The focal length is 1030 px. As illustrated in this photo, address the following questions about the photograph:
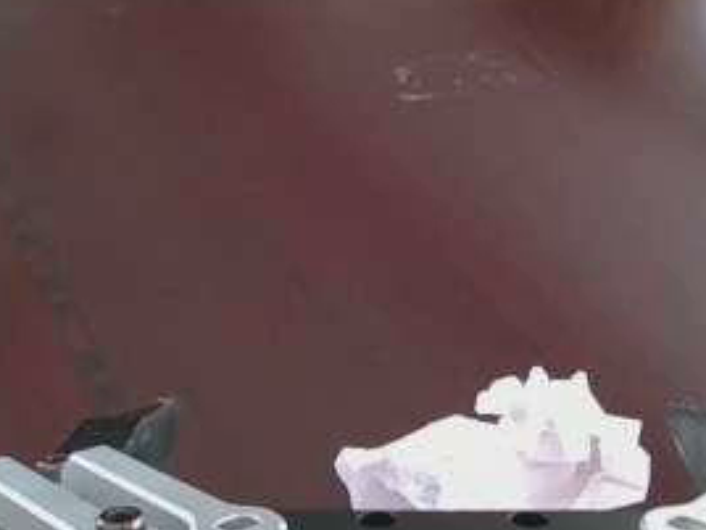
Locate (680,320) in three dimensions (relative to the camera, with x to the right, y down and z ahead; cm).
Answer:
(8.7, 1.4, 27.2)

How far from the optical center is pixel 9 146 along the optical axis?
308 millimetres

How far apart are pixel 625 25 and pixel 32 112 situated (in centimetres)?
21.7

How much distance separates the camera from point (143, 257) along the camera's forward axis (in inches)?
10.96

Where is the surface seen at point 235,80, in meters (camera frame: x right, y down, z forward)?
(-0.039, -0.061, 0.341)

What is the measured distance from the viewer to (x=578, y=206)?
0.304 m

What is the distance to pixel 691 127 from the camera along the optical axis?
0.337m

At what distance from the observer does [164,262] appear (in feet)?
0.909

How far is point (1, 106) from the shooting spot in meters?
0.321

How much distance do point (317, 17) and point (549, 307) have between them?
0.155 m

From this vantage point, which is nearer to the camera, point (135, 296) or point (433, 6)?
point (135, 296)

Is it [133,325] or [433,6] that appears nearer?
[133,325]

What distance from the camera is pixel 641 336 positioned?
268 mm

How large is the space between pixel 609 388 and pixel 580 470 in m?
0.042

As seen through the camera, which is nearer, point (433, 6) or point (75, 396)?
point (75, 396)

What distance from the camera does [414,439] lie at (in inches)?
8.80

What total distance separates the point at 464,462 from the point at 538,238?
0.322ft

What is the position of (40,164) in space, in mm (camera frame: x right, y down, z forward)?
(-91, -30, 303)

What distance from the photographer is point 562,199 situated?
0.307 metres

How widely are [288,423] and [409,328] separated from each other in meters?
0.043

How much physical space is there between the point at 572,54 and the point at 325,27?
9.0 cm
